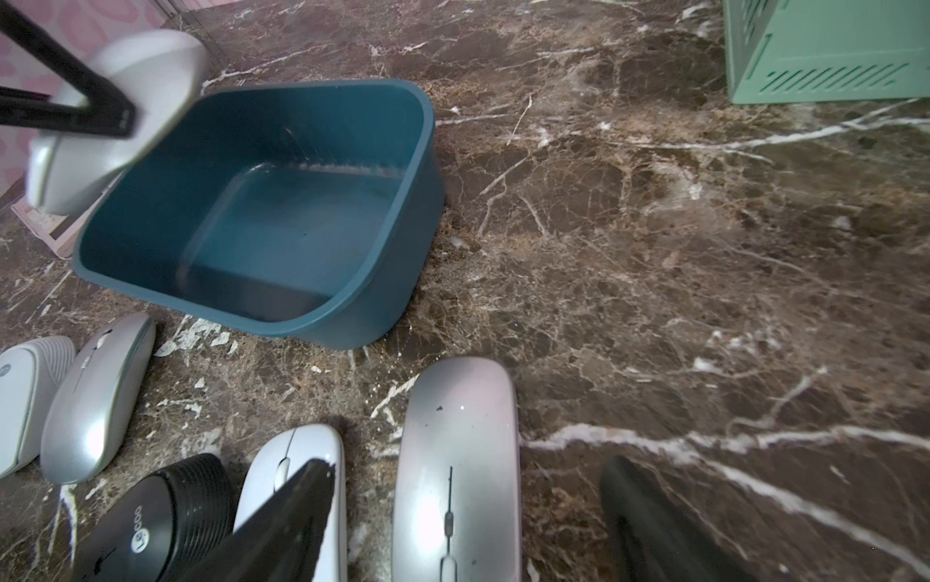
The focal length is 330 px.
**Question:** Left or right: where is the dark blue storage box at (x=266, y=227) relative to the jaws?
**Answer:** Left

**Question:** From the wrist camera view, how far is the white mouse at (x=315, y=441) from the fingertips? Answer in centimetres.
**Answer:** About 11.4 centimetres

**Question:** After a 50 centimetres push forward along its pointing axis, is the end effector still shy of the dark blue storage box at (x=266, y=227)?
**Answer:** Nope

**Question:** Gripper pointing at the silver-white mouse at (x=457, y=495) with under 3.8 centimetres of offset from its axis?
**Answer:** Nope

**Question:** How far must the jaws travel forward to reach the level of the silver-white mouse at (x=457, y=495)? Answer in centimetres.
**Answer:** About 2.7 centimetres

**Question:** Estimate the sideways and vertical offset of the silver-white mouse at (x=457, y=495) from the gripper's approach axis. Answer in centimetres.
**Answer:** Left: 0.3 centimetres; down: 4.9 centimetres

